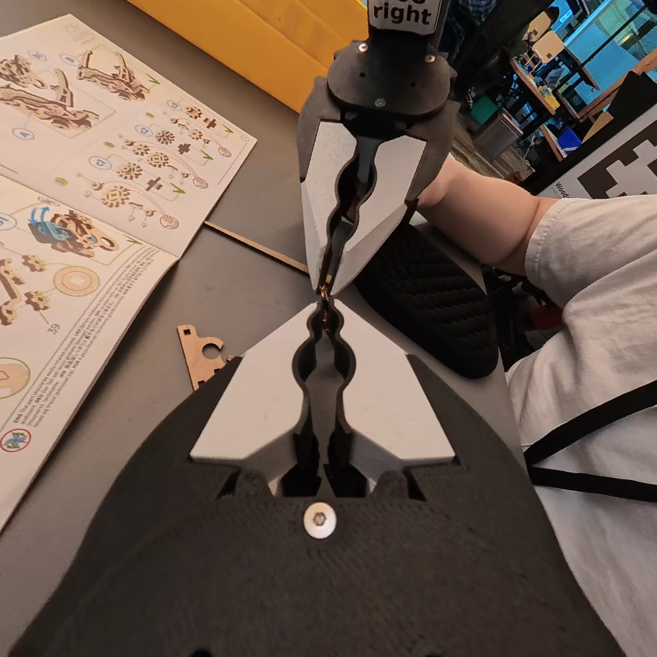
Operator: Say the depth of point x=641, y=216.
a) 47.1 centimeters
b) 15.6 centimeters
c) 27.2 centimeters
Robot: c) 27.2 centimeters
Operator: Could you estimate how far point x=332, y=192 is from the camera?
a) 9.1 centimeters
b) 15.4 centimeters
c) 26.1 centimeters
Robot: b) 15.4 centimeters
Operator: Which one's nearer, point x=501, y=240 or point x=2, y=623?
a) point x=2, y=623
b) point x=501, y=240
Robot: a) point x=2, y=623
